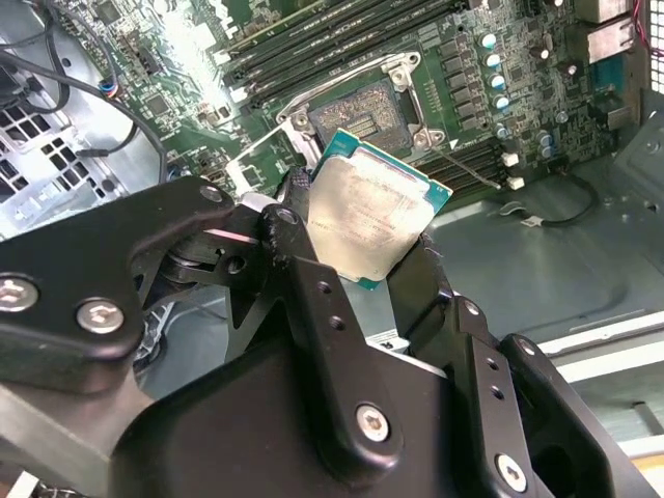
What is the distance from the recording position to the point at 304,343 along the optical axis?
74mm

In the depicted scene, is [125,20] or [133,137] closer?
[125,20]

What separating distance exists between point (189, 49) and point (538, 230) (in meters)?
0.26

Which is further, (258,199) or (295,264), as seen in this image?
(258,199)

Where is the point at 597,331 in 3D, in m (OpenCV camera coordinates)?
(0.126, 0.040, 0.192)

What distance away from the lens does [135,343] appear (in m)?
0.06

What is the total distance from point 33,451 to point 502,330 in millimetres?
217

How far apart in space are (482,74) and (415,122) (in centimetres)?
5.1

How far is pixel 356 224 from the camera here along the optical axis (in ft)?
0.47

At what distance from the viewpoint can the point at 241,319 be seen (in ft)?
0.35

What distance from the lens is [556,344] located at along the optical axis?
0.642ft

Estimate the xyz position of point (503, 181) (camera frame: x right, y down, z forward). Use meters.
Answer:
(0.128, -0.049, 0.301)

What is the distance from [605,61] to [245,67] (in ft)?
0.73

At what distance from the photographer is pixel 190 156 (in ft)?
0.99

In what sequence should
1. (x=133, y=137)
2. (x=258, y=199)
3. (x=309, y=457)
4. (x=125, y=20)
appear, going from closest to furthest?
(x=309, y=457)
(x=258, y=199)
(x=125, y=20)
(x=133, y=137)

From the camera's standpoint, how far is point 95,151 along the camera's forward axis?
307 millimetres

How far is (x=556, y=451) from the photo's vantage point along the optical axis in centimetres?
9.1
